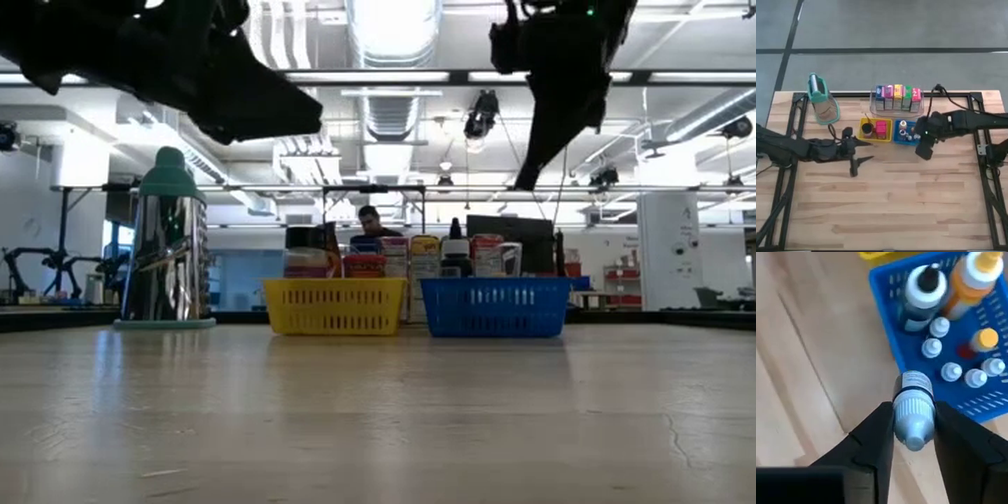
I'd like the distance from the camera to the orange-tipped bottle located at (973, 276). Answer in inches. around 7.0 in
How far are the black-capped bottle located at (920, 288) and the orange-tipped bottle located at (973, 276) from each other, in inches? around 1.6 in
Determine the distance from the spot at (928, 423) to the small white-capped vial located at (913, 418). Answer in inches. around 0.2 in
Give me the depth of the spot at (927, 433). Answer in inches. around 3.5 in
Measure the straight-line distance from the spot at (894, 399) to the spot at (995, 357). Answer in inches. around 7.7 in
